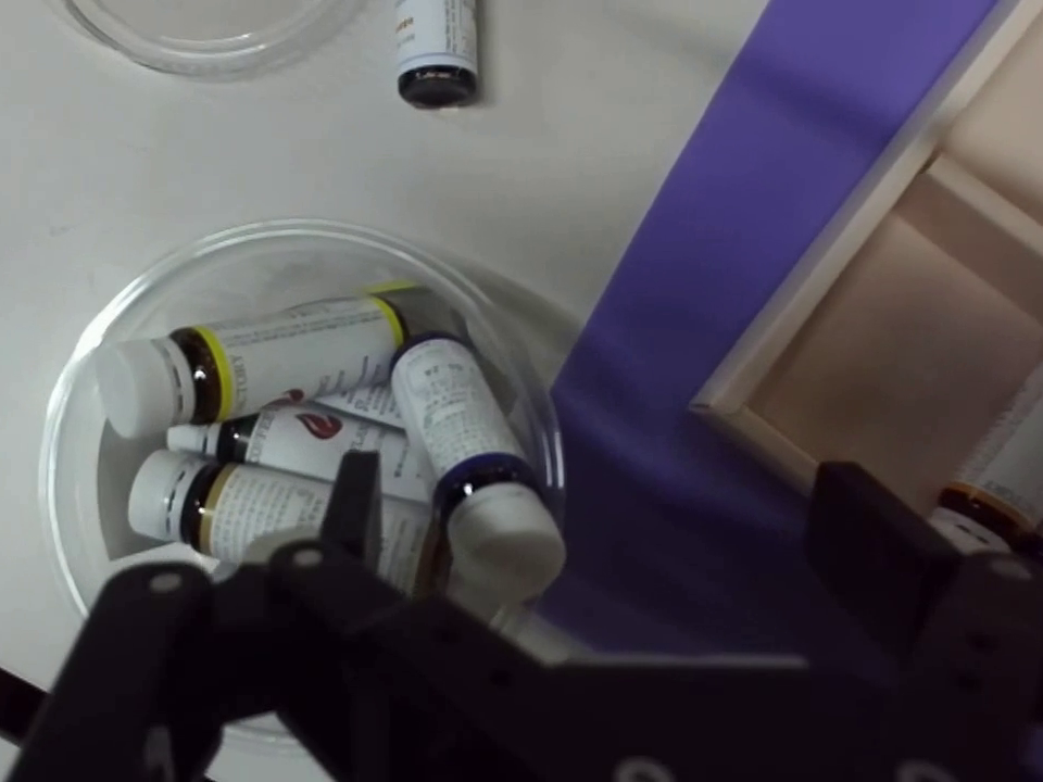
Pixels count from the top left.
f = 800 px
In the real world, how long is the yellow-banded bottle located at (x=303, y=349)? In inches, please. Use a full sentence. Along its longest axis, the yellow-banded bottle located at (x=303, y=349) measures 3.1 inches.
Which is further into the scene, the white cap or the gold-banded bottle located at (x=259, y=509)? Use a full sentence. Of the white cap and the gold-banded bottle located at (x=259, y=509), the one with the larger depth is the gold-banded bottle.
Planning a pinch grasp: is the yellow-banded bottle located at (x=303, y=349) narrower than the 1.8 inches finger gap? Yes.
